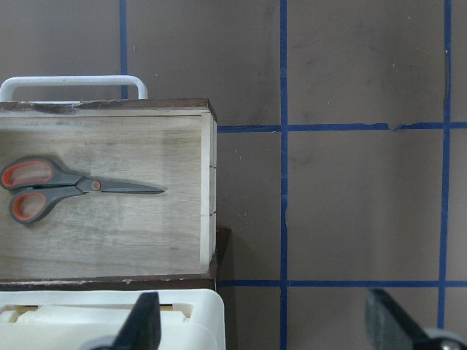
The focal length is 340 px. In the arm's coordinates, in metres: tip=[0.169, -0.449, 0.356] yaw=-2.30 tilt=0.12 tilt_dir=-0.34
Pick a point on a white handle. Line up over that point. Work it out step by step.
White handle: pixel (10, 84)
Spot straight below the gripper: (256, 215)
Error right in the image: about -0.273 m
Error up in the image: about 0.168 m
Image right, in the arm's axes = (cos(yaw), sin(yaw)) = (cos(-2.30), sin(-2.30)) = (-0.666, -0.746)
Image up, in the arm's axes = (-sin(yaw), cos(yaw)) = (0.746, -0.666)
Move = error right * image right + error up * image up = -0.273 * (-0.666, -0.746) + 0.168 * (0.746, -0.666) = (0.307, 0.092) m
Goal = tip + move = (0.169, -0.449) + (0.307, 0.092) = (0.476, -0.357) m
Distance to move = sqrt(0.307^2 + 0.092^2) = 0.320 m
Already lined up (within 0.02 m)? 0.320 >= 0.02, so no
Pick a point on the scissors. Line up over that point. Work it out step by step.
Scissors: pixel (44, 184)
Spot straight below the gripper: (256, 215)
Error right in the image: about -0.250 m
Error up in the image: about 0.055 m
Image right, in the arm's axes = (cos(yaw), sin(yaw)) = (cos(-2.30), sin(-2.30)) = (-0.666, -0.746)
Image up, in the arm's axes = (-sin(yaw), cos(yaw)) = (0.746, -0.666)
Move = error right * image right + error up * image up = -0.250 * (-0.666, -0.746) + 0.055 * (0.746, -0.666) = (0.208, 0.150) m
Goal = tip + move = (0.169, -0.449) + (0.208, 0.150) = (0.377, -0.299) m
Distance to move = sqrt(0.208^2 + 0.150^2) = 0.256 m
Already lined up (within 0.02 m)? 0.256 >= 0.02, so no
